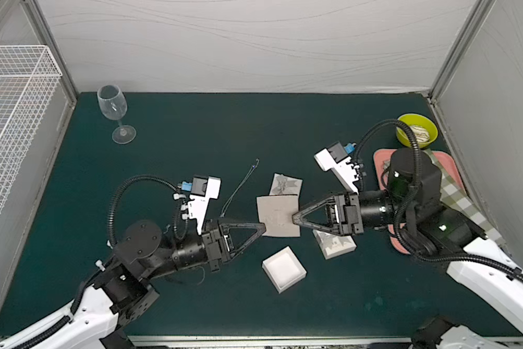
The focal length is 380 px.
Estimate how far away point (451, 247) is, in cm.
52.4
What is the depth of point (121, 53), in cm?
114.7
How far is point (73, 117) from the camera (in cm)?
119.8
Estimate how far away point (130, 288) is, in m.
0.59
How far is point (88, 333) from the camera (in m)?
0.52
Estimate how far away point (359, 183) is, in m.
0.63
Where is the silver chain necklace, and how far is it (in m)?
(234, 193), 1.012 m
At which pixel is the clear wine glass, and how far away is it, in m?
(111, 99), 0.988 m
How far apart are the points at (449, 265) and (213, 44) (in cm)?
82.9
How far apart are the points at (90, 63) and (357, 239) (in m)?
0.91
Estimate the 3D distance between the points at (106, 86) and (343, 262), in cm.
74.1
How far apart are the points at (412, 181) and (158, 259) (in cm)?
37.7
